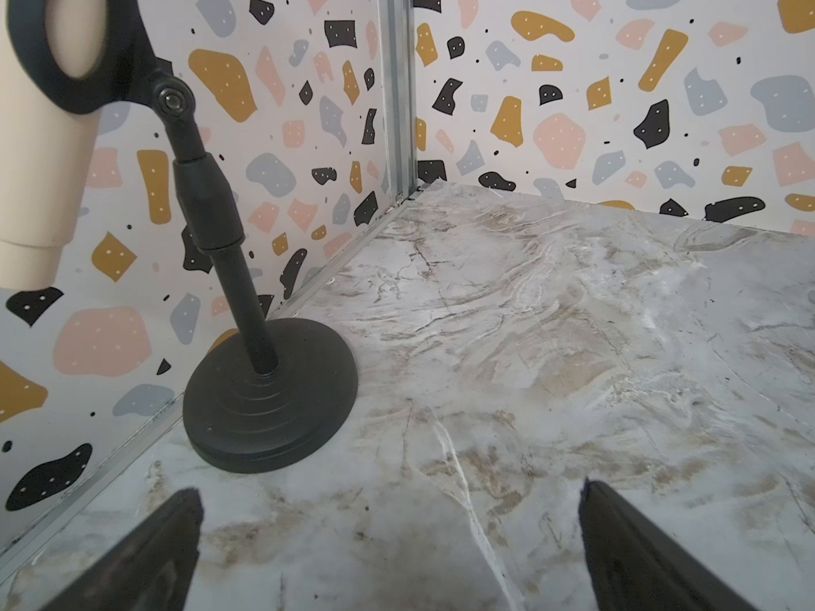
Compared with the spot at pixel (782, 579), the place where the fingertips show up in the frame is higher.
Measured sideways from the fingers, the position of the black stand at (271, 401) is 0.07 m left.
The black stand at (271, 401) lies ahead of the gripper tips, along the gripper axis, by 0.12 m.
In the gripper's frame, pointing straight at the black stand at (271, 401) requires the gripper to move down.
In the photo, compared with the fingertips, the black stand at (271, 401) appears higher.
